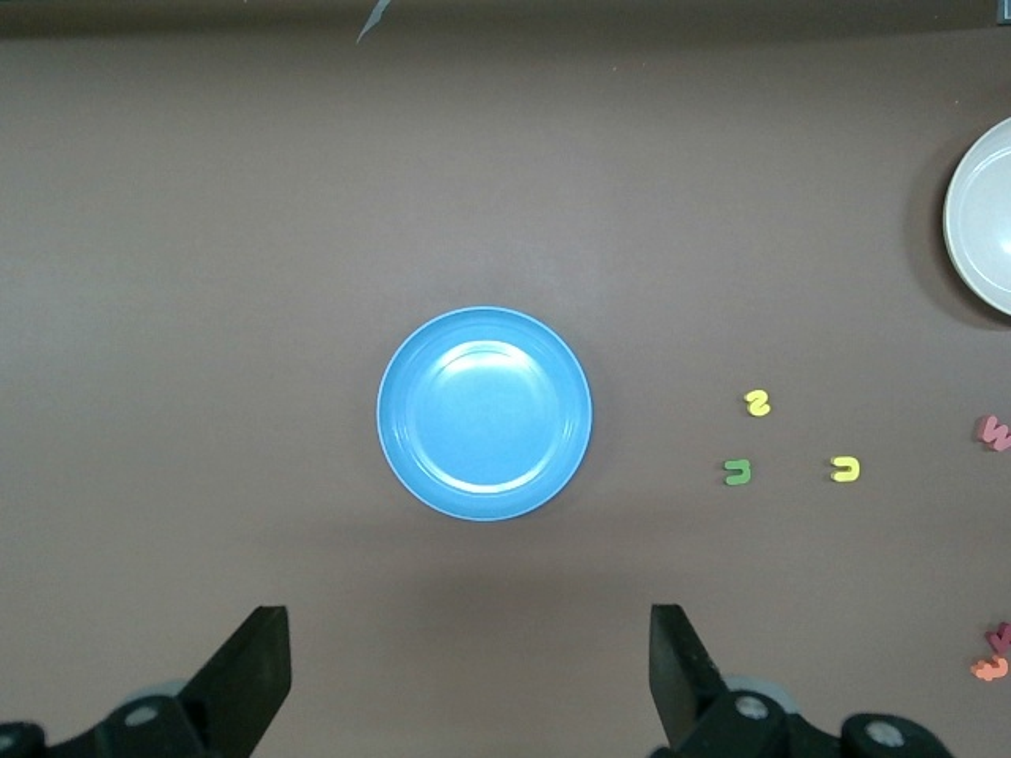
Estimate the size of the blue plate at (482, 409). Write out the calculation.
Real size ≈ 19.8 cm
Opposite edges: (484, 307), (484, 520)
Apparent size = 520 − 307 = 213 px
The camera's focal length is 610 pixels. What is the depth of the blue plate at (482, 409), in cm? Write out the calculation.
Distance from the camera = focal length × real size ÷ apparent size = 610 × 19.8 ÷ 213 = 56.7 cm
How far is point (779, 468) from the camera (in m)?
0.59
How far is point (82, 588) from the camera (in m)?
0.59
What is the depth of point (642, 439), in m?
0.59
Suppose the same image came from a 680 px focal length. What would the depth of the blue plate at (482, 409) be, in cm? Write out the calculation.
Distance from the camera = focal length × real size ÷ apparent size = 680 × 19.8 ÷ 213 = 63.2 cm
